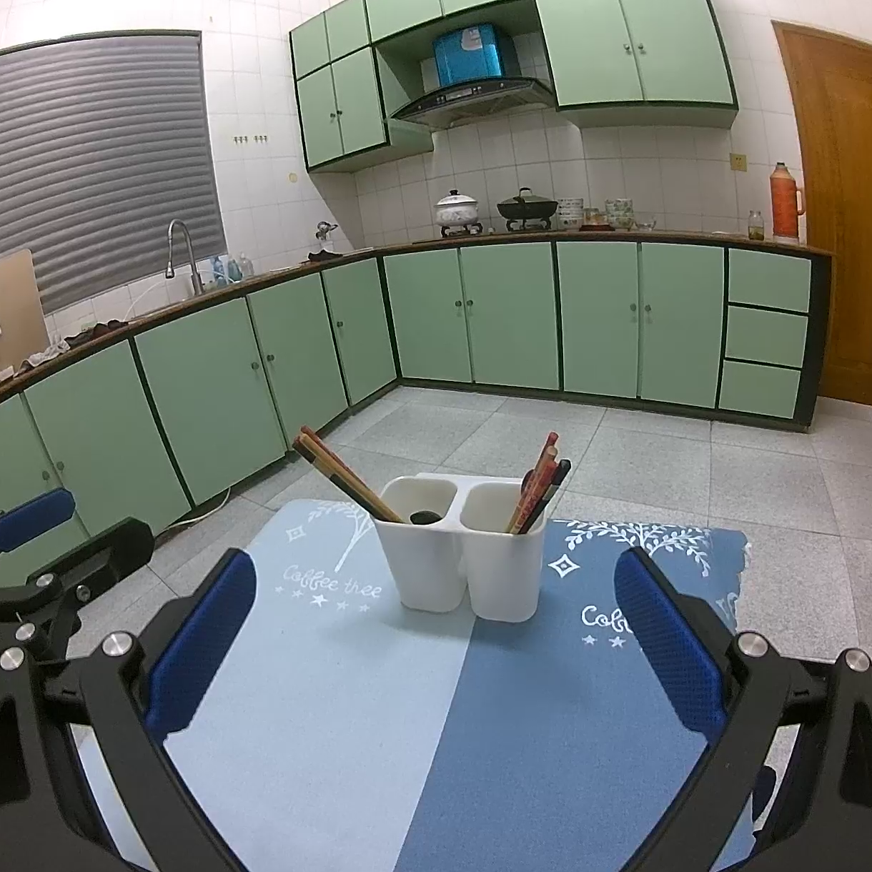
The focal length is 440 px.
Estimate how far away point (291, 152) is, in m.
2.141
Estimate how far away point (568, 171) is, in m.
1.945
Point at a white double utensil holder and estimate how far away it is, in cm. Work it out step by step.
Pixel: (452, 556)
Opposite edges: (379, 538), (541, 553)
Apparent span = sqrt((541 - 379)**2 + (553 - 538)**2) = 163 px
Real span ~ 14.2 cm
Distance = focal length * real span / apparent span = 440 * 14.2 / 163 = 38.3 cm
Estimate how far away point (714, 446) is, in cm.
148.2
